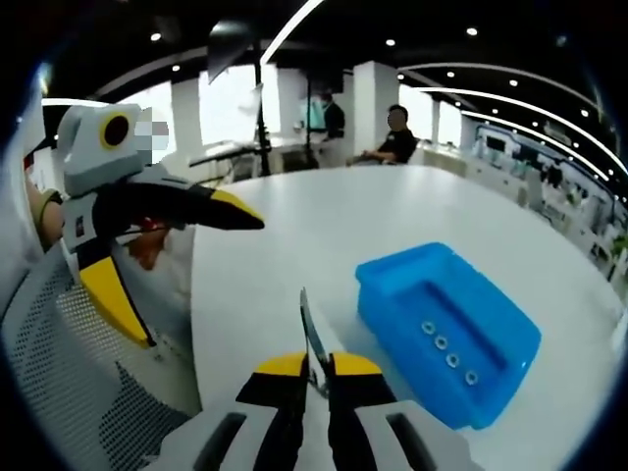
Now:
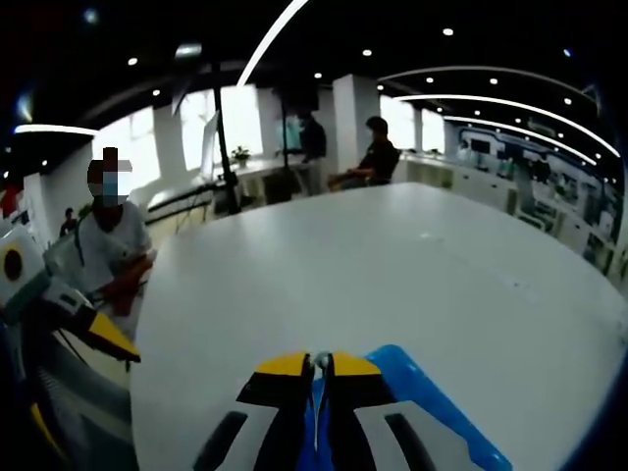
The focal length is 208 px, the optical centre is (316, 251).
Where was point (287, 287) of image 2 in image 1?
[341, 224]
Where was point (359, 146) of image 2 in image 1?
[377, 132]
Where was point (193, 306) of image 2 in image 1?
[255, 235]
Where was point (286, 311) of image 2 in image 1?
[344, 238]
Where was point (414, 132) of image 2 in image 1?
[431, 124]
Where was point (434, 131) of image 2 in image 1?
[450, 125]
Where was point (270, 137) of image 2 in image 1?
[291, 116]
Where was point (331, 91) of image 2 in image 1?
[352, 76]
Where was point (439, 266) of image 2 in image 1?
[457, 224]
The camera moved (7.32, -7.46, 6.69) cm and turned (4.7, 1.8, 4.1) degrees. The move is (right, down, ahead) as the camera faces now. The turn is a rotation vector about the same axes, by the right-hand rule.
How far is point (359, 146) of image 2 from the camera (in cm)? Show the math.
Same point in image 1: (377, 132)
Lens distortion: too large to triangulate
Estimated depth ≈ 319.1 cm
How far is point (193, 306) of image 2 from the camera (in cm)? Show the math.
Same point in image 1: (255, 235)
Lens distortion: too large to triangulate
Estimated depth ≈ 26.9 cm
